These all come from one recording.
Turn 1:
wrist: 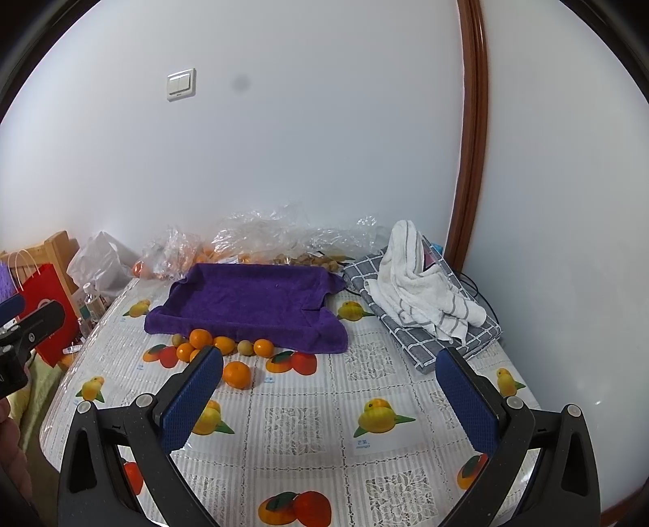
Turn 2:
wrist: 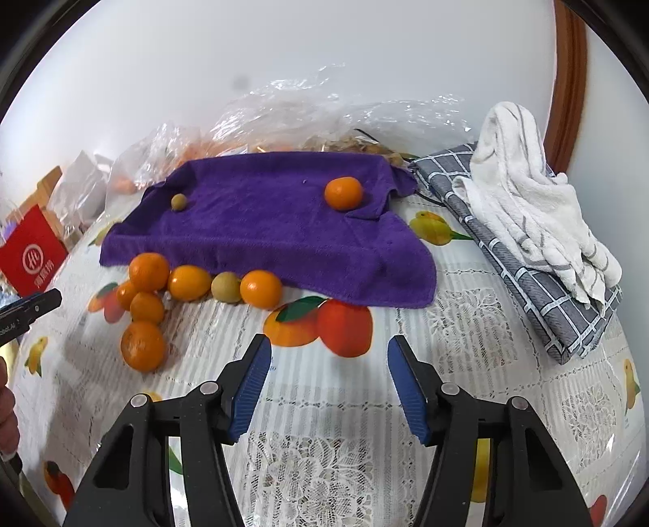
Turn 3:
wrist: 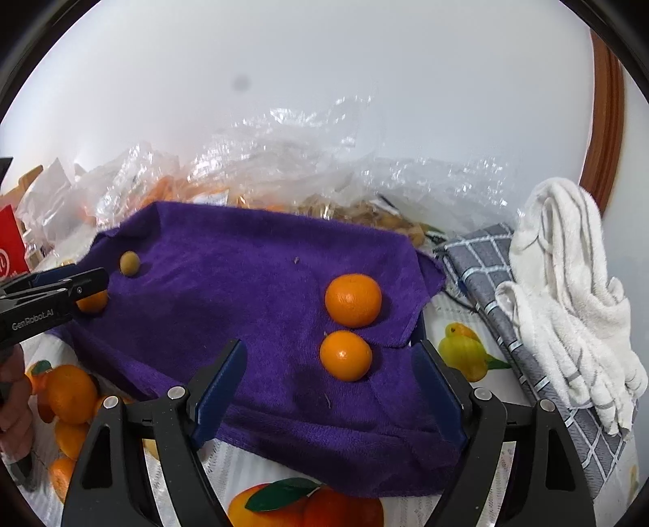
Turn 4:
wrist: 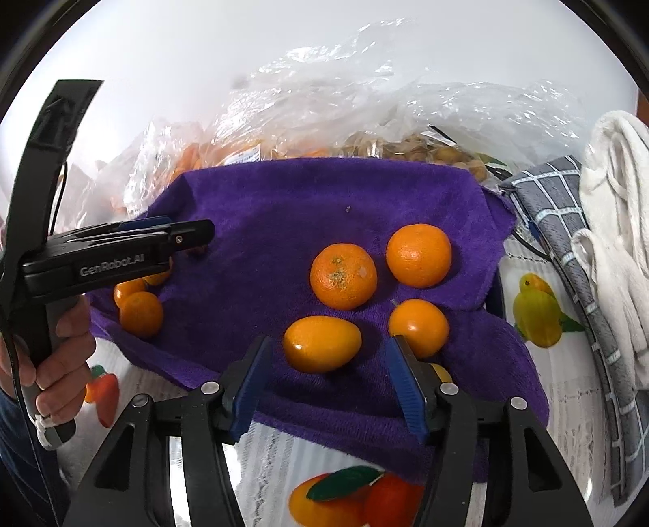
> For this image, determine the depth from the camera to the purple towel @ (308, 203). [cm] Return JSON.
{"result_cm": 23}
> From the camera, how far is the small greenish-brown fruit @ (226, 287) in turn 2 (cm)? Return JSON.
{"result_cm": 19}
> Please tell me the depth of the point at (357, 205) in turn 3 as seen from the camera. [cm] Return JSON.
{"result_cm": 28}
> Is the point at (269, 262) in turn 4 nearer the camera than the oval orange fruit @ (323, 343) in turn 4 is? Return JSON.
{"result": false}
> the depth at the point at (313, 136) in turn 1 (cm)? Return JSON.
{"result_cm": 56}
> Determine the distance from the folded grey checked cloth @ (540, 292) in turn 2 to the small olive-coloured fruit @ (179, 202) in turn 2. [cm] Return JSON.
{"result_cm": 43}
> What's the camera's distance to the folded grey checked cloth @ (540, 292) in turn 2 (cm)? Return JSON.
{"result_cm": 17}
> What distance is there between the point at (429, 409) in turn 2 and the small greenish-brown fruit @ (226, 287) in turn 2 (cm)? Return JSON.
{"result_cm": 17}
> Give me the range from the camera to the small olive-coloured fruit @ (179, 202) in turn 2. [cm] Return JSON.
{"result_cm": 29}
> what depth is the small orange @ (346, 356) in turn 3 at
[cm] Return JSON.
{"result_cm": 14}
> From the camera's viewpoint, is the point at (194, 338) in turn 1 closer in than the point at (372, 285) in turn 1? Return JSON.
{"result": true}
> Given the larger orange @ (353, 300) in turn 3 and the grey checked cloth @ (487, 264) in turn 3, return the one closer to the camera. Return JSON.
{"result": "larger orange"}
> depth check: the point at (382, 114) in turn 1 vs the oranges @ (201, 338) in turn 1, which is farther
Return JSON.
{"result": "point at (382, 114) in turn 1"}
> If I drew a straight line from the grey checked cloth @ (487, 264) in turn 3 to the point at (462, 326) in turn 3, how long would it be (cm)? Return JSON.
{"result_cm": 7}
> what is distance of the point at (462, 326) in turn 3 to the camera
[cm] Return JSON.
{"result_cm": 21}
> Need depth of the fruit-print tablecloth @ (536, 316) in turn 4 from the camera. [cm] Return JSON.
{"result_cm": 13}
